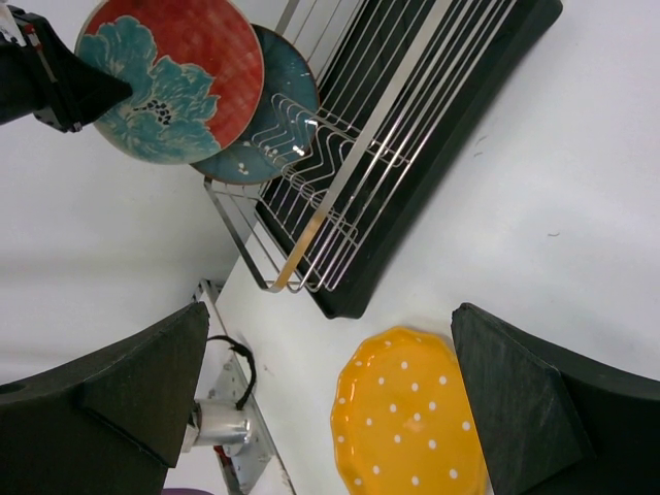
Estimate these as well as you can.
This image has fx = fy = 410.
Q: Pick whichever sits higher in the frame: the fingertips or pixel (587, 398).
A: The fingertips
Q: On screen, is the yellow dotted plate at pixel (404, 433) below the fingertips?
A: Yes
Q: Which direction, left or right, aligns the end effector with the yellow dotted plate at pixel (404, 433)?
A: Right
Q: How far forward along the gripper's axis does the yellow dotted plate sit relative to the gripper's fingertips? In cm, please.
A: 5 centimetres
